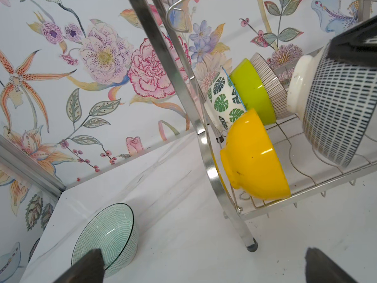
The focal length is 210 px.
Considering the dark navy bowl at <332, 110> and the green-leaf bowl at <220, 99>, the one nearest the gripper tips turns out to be the dark navy bowl.
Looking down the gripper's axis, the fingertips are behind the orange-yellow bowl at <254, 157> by 12.7 centimeters.
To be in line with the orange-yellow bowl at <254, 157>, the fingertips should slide 5.5 centimeters right.
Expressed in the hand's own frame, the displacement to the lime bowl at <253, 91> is 7.5 centimeters right, 1.3 centimeters up and 24.4 centimeters forward.
